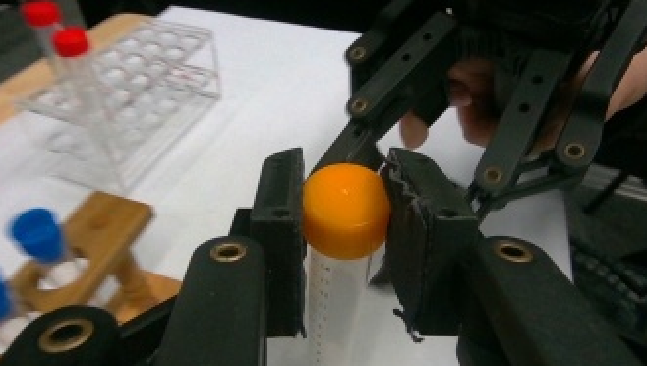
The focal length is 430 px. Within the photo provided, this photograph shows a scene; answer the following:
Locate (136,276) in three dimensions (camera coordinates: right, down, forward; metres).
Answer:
(-0.104, 0.052, 0.235)

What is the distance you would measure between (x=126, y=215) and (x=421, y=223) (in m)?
0.175

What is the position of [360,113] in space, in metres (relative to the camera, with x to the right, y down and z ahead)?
(0.013, -0.025, 0.156)

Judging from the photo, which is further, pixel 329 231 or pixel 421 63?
pixel 421 63

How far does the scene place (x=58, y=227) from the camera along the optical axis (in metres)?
0.159

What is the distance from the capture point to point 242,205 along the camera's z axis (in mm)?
328

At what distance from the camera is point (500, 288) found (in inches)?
2.48

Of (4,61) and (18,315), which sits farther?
(4,61)

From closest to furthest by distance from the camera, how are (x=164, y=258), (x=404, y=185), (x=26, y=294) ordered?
(x=404, y=185) → (x=26, y=294) → (x=164, y=258)

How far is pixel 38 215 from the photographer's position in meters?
0.158

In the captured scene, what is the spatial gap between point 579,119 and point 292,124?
0.294 metres

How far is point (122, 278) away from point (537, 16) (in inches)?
8.84

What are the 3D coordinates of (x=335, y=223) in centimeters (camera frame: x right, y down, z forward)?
(0.2, 0.8, 8.4)

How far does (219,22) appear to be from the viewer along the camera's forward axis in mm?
558

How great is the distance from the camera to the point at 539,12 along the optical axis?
5.36 inches

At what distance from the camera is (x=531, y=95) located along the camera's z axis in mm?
136

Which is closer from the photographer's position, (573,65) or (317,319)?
(317,319)

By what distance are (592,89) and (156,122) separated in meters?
0.330

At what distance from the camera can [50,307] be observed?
17.1 centimetres

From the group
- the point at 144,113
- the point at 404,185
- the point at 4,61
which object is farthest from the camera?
the point at 4,61

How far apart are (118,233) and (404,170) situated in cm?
16.1

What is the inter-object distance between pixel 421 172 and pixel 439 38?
0.085 m

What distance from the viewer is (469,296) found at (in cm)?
7.3
